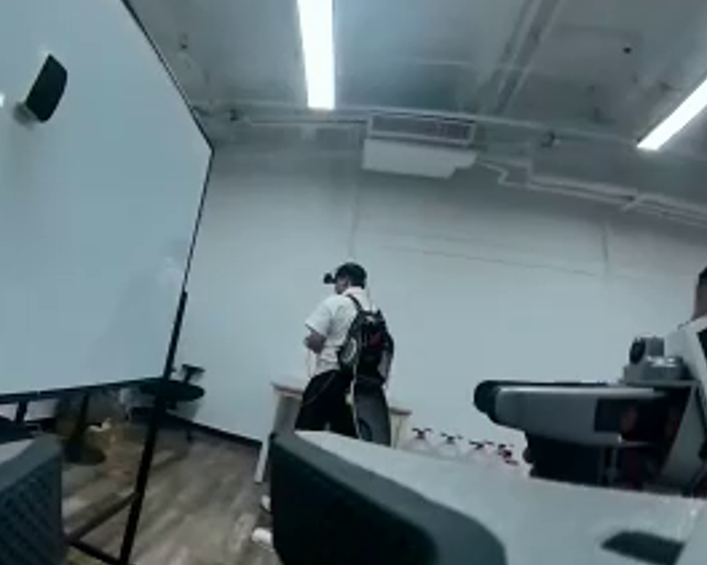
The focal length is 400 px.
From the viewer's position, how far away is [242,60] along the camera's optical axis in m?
3.169

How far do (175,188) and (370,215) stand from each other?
3.213 metres

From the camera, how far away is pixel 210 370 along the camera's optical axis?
3830 millimetres

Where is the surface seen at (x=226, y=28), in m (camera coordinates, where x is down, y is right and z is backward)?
(-2.033, -0.859, -2.769)

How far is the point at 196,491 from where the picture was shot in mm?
2373

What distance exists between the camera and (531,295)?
169.85 inches

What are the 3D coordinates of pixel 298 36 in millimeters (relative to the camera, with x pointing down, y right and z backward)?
(-1962, -308, -2962)

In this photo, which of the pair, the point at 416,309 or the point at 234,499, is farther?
the point at 416,309

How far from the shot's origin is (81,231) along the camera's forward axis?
68.6 centimetres

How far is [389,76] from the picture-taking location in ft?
11.527

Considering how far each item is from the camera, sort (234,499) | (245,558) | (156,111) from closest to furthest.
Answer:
(156,111) < (245,558) < (234,499)

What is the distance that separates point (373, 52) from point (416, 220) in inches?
67.41

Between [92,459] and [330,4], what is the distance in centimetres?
318.4

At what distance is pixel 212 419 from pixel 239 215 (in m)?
2.115

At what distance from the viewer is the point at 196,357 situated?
383.3 cm

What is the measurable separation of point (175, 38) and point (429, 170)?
2624mm

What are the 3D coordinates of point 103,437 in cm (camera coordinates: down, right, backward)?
(122.3, -172.8, -251.1)

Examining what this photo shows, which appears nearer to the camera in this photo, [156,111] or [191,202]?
[156,111]

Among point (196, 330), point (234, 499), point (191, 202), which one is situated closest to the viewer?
point (191, 202)

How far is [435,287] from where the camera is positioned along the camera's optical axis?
4.226 metres

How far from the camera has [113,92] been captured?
0.712 meters

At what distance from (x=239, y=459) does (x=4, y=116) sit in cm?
344.4
